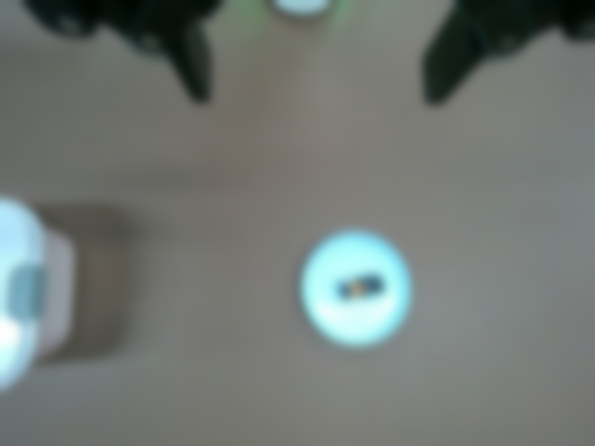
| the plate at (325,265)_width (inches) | 7.4 |
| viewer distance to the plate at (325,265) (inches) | 24.4 |
